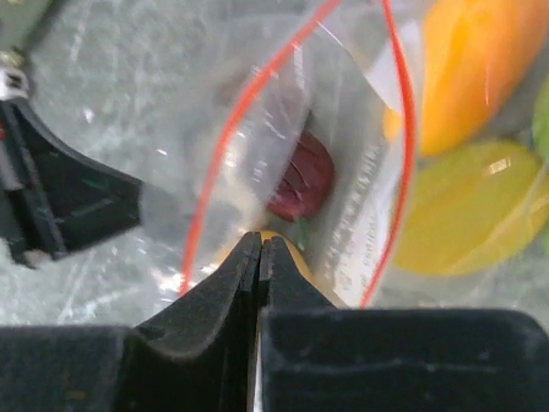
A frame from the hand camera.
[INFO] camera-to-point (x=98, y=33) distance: 46.4 cm
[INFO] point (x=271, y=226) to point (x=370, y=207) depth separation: 8.0 cm
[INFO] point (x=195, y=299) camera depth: 9.3 cm
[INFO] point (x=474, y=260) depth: 23.9 cm
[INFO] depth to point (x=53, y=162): 28.9 cm
